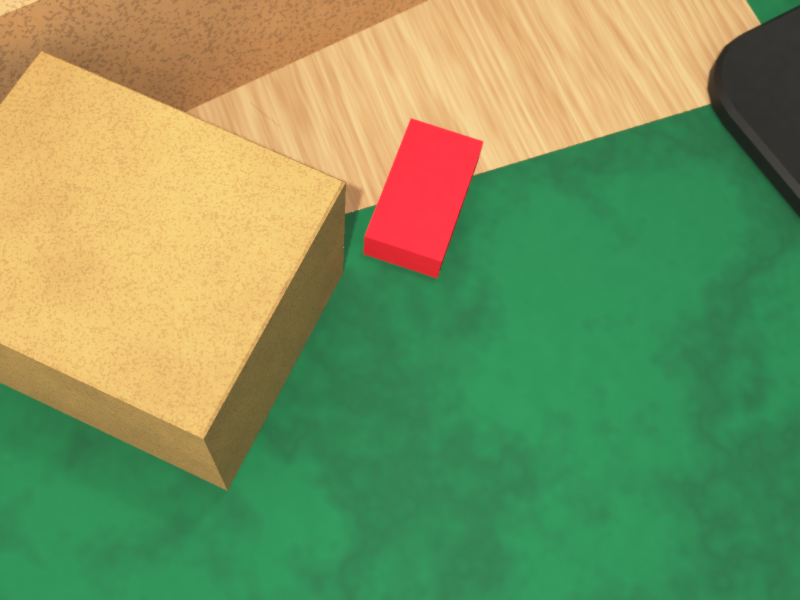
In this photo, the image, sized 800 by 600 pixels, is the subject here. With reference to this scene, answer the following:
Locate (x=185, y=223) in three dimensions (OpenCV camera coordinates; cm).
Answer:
(-5.5, -2.0, 24.6)

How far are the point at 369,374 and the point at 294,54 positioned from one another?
0.121 metres

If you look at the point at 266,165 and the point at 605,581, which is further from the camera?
the point at 605,581

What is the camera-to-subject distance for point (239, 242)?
0.245 m

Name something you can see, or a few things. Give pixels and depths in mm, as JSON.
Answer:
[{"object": "block", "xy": [422, 198], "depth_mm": 309}]

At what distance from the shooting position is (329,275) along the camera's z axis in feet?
0.949

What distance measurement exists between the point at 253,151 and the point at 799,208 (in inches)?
7.49

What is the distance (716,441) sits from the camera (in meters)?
0.297

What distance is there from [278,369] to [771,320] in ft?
0.536

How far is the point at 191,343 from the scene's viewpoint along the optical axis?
0.234 m

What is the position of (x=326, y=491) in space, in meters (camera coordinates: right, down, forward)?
(-0.022, 0.057, 0.283)

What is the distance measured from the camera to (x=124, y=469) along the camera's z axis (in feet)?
0.922

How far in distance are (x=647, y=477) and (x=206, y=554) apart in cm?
13.4

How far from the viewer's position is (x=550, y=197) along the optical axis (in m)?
0.327

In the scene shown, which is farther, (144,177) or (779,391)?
(779,391)

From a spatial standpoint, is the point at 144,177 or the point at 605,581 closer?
the point at 144,177

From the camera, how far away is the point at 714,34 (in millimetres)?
360

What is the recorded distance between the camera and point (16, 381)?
272mm
